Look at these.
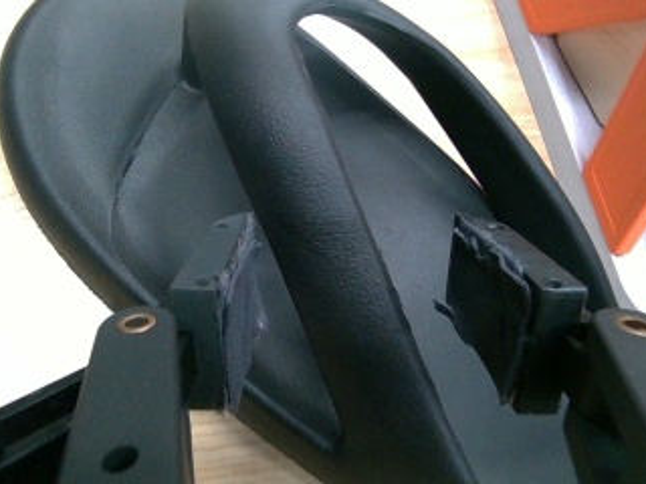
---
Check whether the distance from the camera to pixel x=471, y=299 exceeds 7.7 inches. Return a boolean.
false
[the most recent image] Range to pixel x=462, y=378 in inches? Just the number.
6.1
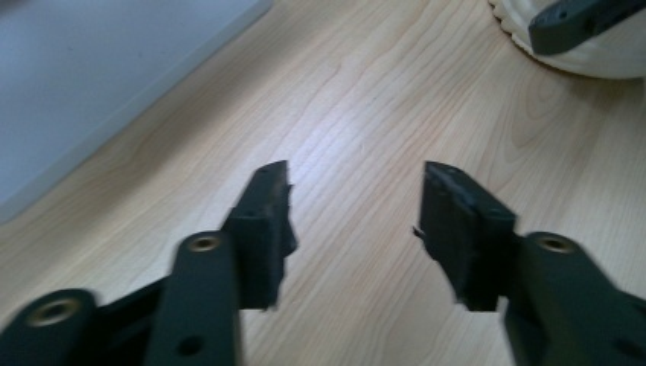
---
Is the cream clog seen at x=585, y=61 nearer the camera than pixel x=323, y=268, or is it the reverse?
pixel x=323, y=268
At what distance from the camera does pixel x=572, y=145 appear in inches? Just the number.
9.0
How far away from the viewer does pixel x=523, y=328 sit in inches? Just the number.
2.6
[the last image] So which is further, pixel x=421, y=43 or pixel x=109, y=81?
pixel x=421, y=43
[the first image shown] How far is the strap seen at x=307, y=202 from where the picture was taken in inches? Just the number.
3.0
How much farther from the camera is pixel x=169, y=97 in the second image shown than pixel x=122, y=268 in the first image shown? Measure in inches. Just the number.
3.4
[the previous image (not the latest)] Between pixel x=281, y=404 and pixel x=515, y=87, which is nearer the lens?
pixel x=281, y=404
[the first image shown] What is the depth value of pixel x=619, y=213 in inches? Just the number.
6.8
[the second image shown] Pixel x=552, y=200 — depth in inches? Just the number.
8.2
